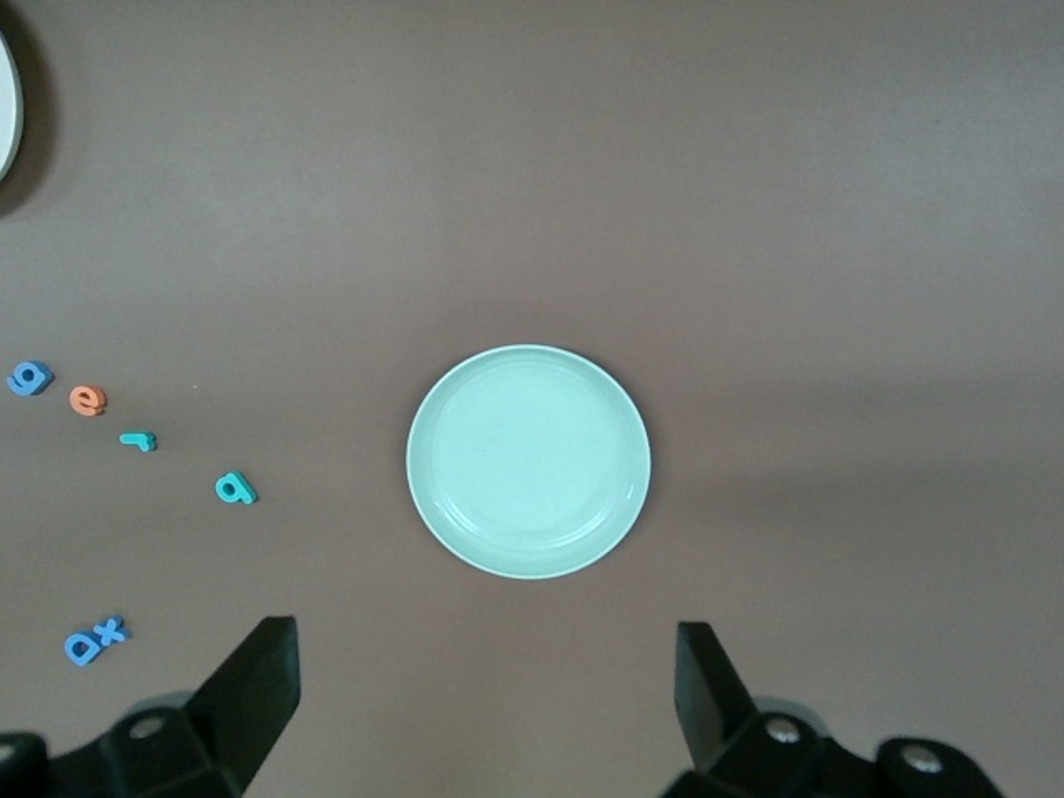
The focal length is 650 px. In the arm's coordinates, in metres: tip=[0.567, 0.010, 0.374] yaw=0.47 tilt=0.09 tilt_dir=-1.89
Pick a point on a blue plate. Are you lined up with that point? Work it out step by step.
Blue plate: at (526, 448)
Going straight down, the gripper lands at: (548, 392)
Gap right in the image ≈ -0.020 m
Gap up in the image ≈ -0.047 m
Image right, in the arm's axes = (cos(yaw), sin(yaw)) = (cos(0.47), sin(0.47)) = (0.892, 0.453)
Image up, in the arm's axes = (-sin(yaw), cos(yaw)) = (-0.453, 0.892)
Move = gap right × image right + gap up × image up = -0.020 × (0.892, 0.453) + (-0.047) × (-0.453, 0.892) = (0.003, -0.051) m
Target = tip + move = (0.567, 0.010) + (0.003, -0.051) = (0.570, -0.041) m
Length of the move = √(0.003² + (-0.051)²) = 0.051 m
Lined up (within 0.02 m)? 0.051 ≥ 0.02, so no
